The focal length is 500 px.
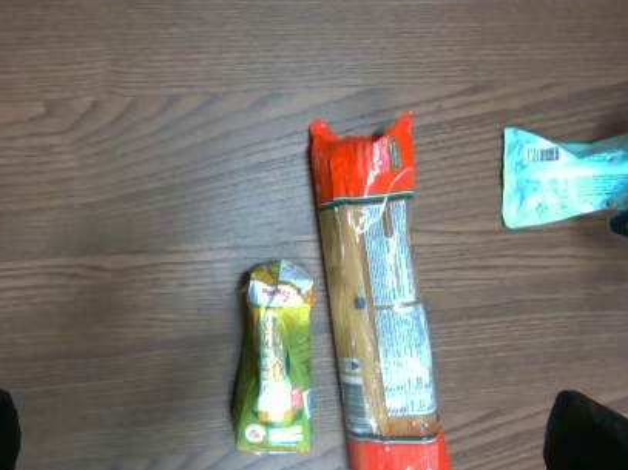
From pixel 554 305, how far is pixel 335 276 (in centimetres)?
21.1

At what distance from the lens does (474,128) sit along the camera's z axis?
450mm

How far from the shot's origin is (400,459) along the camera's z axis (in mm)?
373

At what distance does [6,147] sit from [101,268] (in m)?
0.12

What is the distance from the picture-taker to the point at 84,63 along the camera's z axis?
0.38 m

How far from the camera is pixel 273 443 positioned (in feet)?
1.19

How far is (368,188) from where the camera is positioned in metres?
0.37

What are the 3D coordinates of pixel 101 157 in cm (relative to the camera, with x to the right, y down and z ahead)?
(-16.7, -6.0, 38.0)

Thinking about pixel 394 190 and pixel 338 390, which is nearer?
pixel 394 190

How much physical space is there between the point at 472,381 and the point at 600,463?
388mm

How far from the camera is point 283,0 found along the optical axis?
418 mm

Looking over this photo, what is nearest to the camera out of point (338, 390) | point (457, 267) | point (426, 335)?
point (426, 335)

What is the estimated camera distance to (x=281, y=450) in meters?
0.37

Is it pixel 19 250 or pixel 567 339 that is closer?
pixel 19 250

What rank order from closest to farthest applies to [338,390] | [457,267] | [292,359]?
1. [292,359]
2. [338,390]
3. [457,267]

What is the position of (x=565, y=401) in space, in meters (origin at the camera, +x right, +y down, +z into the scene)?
(0.044, 0.029, 0.091)

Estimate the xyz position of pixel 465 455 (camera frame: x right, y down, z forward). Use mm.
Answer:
(128, 188, 434)

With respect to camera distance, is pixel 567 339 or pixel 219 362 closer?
pixel 219 362

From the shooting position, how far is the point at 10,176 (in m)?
0.36

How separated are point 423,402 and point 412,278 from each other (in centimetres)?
9.3

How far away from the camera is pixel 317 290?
1.353 feet

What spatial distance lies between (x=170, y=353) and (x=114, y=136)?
0.580 ft

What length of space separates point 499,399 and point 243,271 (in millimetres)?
248
